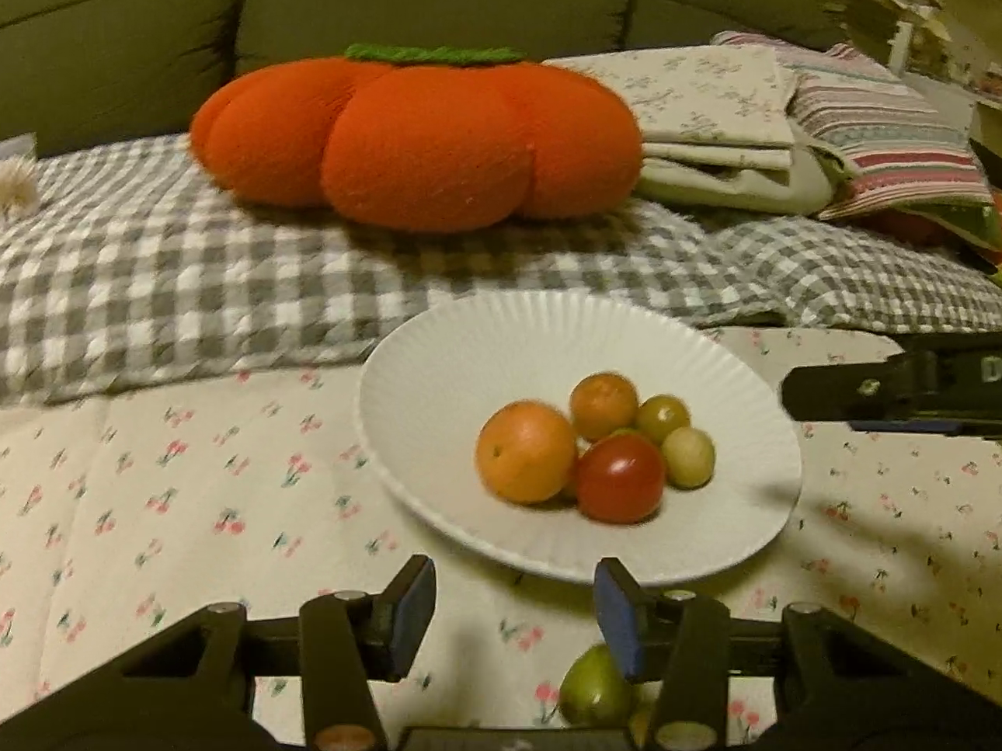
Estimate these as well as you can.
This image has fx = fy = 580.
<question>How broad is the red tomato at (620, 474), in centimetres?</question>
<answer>~4 centimetres</answer>
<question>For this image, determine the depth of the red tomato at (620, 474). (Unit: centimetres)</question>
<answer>~23 centimetres</answer>
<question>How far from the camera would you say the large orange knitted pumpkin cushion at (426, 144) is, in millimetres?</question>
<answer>~299 millimetres</answer>
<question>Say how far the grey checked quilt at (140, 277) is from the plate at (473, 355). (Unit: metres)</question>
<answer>~0.21 metres</answer>
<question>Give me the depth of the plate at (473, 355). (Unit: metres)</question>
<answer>~0.31 metres</answer>
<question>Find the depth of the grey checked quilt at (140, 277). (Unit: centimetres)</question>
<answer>~29 centimetres</answer>
